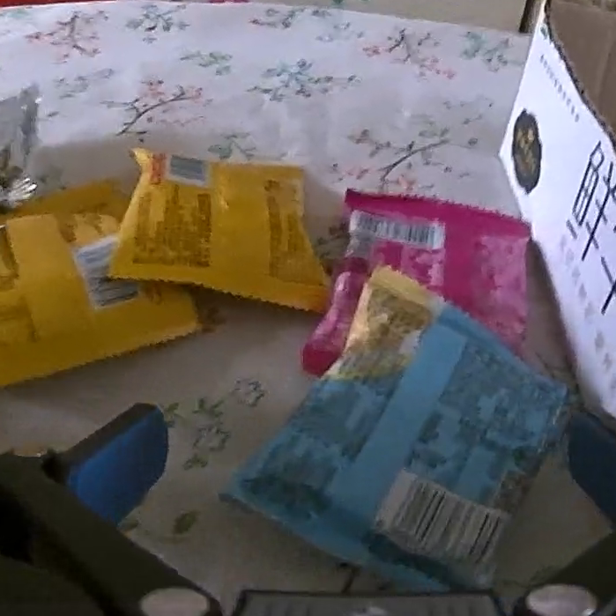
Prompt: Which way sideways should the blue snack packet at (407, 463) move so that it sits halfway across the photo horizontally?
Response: left

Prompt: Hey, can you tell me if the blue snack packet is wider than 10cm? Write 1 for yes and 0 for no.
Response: 0

